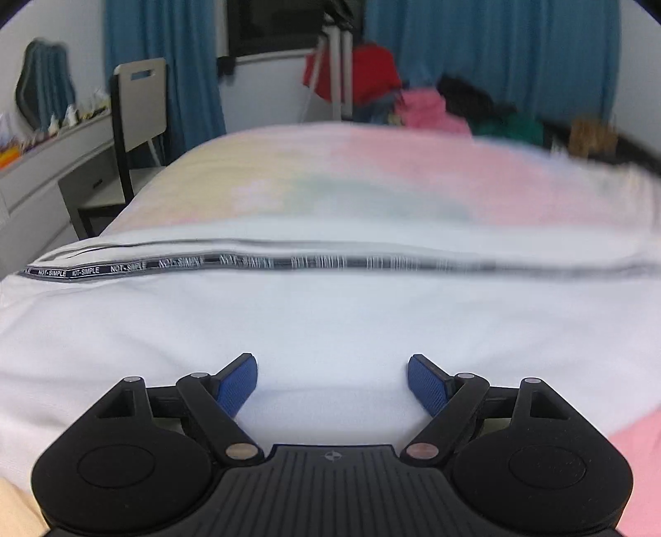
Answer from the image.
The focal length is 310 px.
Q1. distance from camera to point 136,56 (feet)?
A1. 4.0ft or so.

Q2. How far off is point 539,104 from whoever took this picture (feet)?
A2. 4.2ft.

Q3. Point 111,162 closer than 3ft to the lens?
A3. no

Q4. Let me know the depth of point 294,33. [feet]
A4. About 4.3ft from the camera.

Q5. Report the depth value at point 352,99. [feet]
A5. The depth is 3.9ft.

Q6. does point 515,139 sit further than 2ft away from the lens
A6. yes

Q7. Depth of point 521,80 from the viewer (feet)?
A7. Around 4.0ft.

